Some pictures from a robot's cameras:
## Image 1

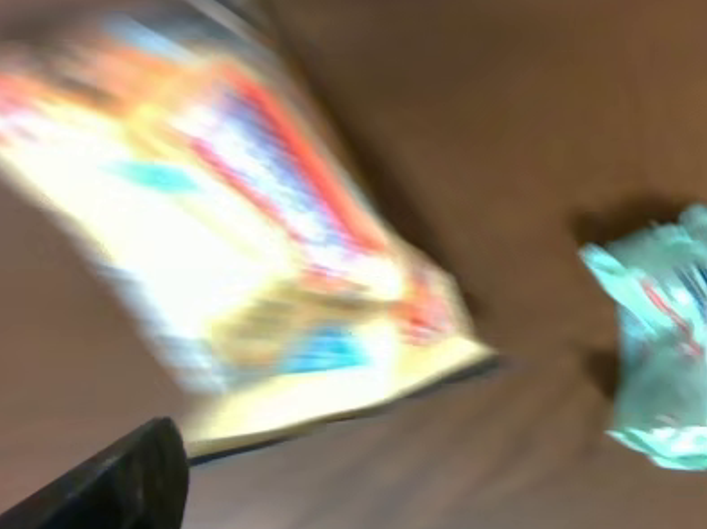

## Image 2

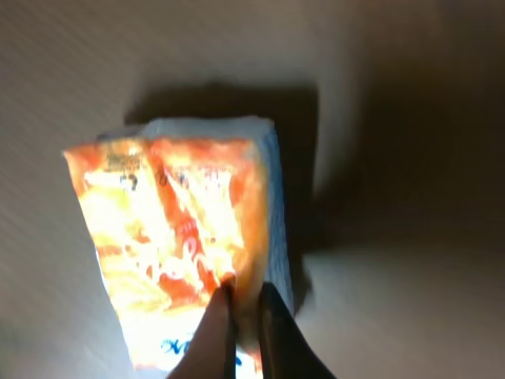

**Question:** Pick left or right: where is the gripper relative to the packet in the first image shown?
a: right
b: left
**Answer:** b

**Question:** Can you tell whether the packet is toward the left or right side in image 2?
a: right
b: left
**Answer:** b

